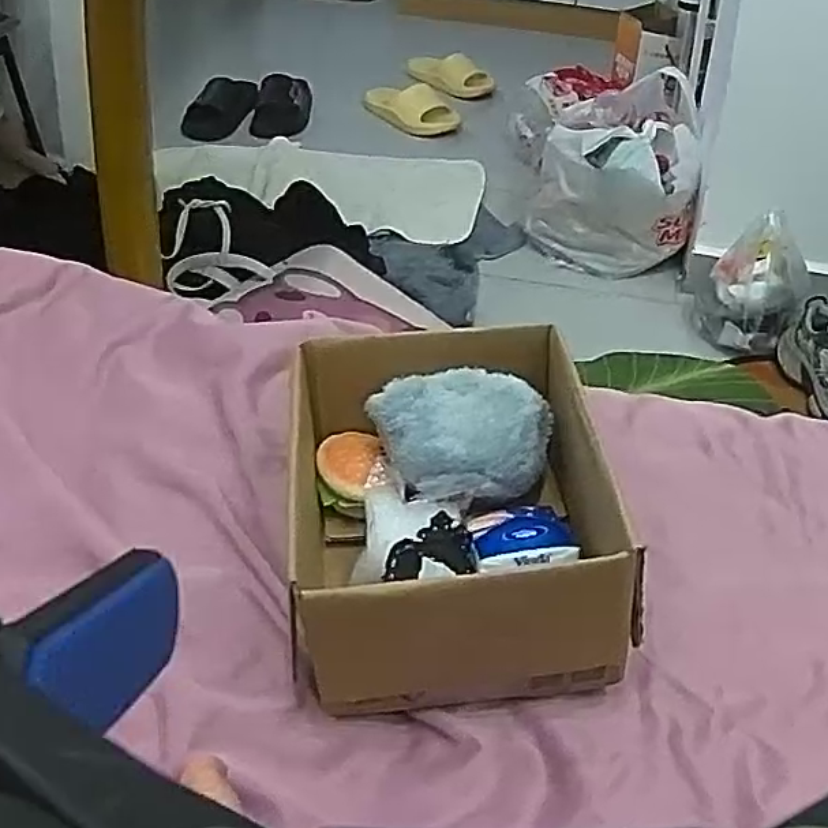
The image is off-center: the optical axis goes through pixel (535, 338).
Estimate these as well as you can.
**Question:** position of the fluffy blue-grey plush wrt camera, x right, y down, z forward, units meters?
**Answer:** [-0.026, 0.061, 0.541]

